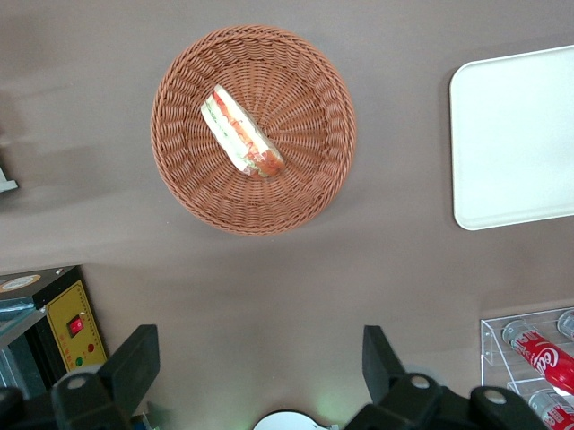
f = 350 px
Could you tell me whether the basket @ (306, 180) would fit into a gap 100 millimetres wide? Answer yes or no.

no

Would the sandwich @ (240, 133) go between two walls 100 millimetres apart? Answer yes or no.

yes

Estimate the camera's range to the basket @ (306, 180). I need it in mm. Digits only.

554

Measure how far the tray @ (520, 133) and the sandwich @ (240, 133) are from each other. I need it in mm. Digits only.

442

